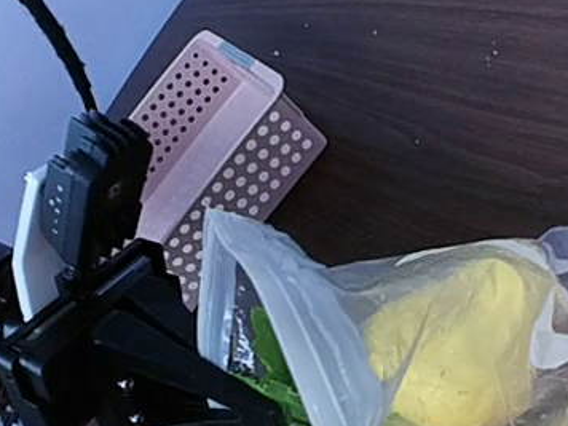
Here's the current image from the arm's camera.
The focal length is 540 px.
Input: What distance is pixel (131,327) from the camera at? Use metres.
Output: Measured from the camera, pixel (131,327) is 0.207 m away.
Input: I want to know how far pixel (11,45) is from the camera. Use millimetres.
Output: In this image, the depth of pixel (11,45) is roughly 795 mm.
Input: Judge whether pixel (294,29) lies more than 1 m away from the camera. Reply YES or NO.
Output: NO
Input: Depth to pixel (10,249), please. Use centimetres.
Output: The range from the camera to pixel (10,249) is 26.1 cm.
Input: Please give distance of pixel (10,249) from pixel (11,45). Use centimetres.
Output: Measured point to point, pixel (10,249) and pixel (11,45) are 68.3 cm apart.
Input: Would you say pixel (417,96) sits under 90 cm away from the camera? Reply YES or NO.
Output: YES
